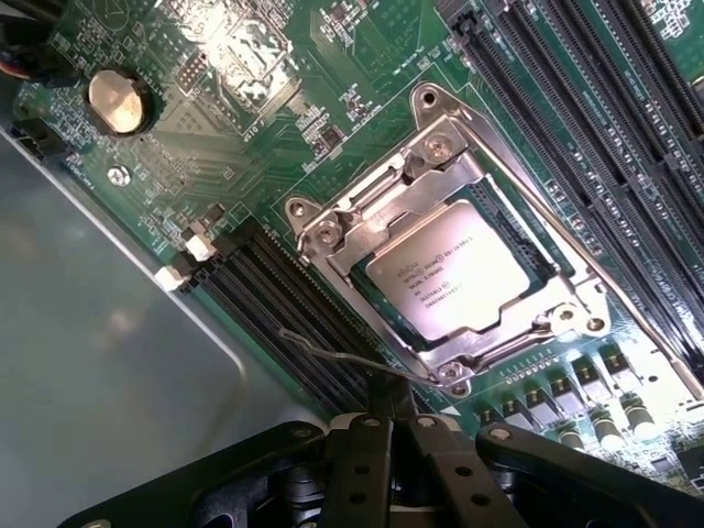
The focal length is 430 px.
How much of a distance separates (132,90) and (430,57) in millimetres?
95

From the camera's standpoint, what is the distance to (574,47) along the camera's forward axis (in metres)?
0.110

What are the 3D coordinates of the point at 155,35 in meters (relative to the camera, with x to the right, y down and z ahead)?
(-0.061, -0.073, 0.134)

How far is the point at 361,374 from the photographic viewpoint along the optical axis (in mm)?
176

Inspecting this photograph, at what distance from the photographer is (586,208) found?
0.126 m

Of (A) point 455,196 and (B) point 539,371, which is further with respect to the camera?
(B) point 539,371

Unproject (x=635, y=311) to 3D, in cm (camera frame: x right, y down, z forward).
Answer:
(9.3, 1.4, 14.0)

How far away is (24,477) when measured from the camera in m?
0.108

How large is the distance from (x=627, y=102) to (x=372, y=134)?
0.229ft

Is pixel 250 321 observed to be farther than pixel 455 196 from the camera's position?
Yes

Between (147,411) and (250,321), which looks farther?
(250,321)

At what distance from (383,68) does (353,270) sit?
2.57 inches

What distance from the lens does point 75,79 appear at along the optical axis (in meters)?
0.145

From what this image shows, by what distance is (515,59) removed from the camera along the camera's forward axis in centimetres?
11.5

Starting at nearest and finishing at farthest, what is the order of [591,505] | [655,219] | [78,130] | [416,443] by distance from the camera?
[591,505], [416,443], [655,219], [78,130]

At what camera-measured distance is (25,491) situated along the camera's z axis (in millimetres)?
106

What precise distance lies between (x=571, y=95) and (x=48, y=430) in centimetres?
16.8

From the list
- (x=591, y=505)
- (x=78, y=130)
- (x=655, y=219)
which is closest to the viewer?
(x=591, y=505)

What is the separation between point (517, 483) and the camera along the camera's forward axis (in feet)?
0.310

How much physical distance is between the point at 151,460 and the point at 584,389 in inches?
5.78

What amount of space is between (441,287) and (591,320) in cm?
5.3

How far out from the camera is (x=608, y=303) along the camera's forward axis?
0.142 metres

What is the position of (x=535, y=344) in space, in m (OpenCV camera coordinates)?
(0.064, 0.026, 0.150)
